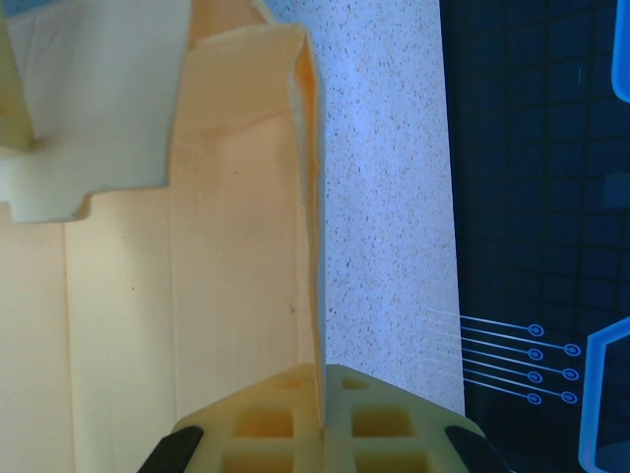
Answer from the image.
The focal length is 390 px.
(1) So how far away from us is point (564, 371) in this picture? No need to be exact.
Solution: Depth: 19 inches.
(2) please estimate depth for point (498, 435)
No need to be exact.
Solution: It's roughly 23 inches from the lens.
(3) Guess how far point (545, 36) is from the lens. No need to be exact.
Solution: It's 14 inches away.
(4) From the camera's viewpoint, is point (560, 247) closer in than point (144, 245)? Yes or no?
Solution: no
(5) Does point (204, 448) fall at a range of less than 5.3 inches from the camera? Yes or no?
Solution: yes
